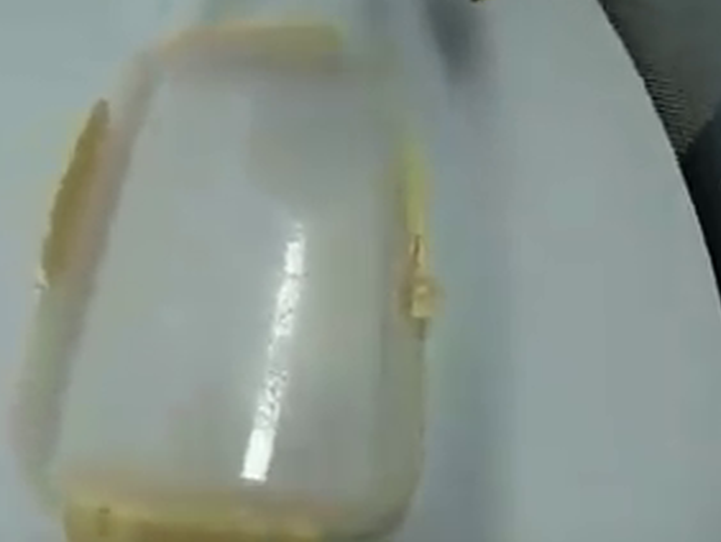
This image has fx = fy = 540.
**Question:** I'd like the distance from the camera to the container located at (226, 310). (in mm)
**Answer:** I'd say 154 millimetres.

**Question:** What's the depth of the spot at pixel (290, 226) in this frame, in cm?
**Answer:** Roughly 17.0 centimetres from the viewpoint.

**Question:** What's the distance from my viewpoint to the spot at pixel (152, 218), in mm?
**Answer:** The depth is 167 millimetres.

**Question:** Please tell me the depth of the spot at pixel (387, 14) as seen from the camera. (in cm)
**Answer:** Somewhere near 23.5 centimetres.

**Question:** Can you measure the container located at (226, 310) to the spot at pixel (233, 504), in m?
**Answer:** It comes to 0.056 metres.

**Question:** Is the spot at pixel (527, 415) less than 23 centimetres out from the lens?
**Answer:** Yes.

